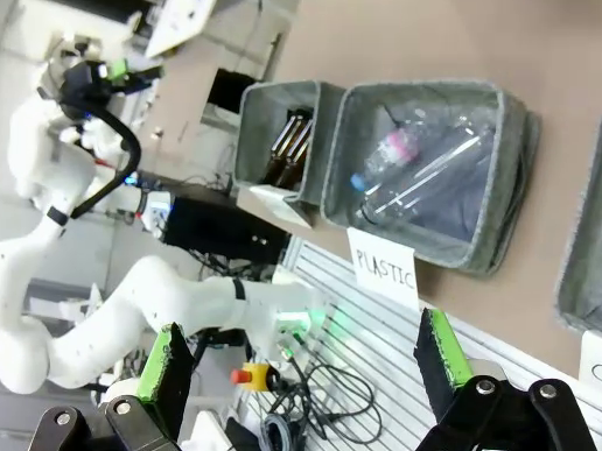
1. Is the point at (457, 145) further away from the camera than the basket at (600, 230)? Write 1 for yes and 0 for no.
1
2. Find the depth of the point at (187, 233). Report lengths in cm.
It's roughly 186.5 centimeters from the lens.
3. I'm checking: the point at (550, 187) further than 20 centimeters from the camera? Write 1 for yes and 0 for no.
1
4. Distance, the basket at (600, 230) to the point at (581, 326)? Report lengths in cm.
About 11.2 centimeters.
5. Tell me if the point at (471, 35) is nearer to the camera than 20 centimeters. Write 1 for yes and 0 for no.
0
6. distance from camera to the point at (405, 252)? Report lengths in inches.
20.8 inches or so.
